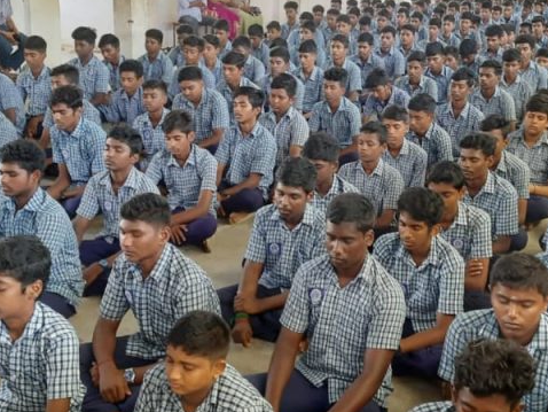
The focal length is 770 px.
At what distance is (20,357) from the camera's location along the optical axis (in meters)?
2.94

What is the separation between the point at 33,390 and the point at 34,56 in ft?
15.8

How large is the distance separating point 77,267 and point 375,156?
2.04 meters

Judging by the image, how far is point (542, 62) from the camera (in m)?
8.65

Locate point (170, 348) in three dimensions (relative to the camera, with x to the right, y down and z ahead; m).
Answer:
(-0.33, 0.45, 2.44)

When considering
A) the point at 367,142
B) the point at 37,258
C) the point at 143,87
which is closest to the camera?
the point at 37,258

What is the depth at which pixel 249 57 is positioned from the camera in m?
8.81

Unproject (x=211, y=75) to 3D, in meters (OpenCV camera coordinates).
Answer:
(-0.63, -1.32, 7.71)

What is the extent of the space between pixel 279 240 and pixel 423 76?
4405 millimetres

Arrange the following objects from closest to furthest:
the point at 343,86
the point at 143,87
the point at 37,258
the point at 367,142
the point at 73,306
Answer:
the point at 37,258 < the point at 73,306 < the point at 367,142 < the point at 143,87 < the point at 343,86

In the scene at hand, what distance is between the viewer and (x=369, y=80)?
24.5ft

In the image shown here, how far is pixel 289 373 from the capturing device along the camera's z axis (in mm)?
3319

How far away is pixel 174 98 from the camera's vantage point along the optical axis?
7.72 metres

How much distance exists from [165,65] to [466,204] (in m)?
4.83

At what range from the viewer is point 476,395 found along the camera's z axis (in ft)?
7.31

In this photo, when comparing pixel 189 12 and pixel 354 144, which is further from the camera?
pixel 189 12

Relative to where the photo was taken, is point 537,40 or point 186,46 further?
point 537,40

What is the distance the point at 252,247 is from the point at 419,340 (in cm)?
106

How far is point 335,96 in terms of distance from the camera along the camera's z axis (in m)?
6.91

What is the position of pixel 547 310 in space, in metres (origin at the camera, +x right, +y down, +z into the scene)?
(1.21, 0.46, 3.39)

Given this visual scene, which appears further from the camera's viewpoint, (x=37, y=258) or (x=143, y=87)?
(x=143, y=87)

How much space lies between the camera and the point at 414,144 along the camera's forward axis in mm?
5695

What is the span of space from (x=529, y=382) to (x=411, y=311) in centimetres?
159
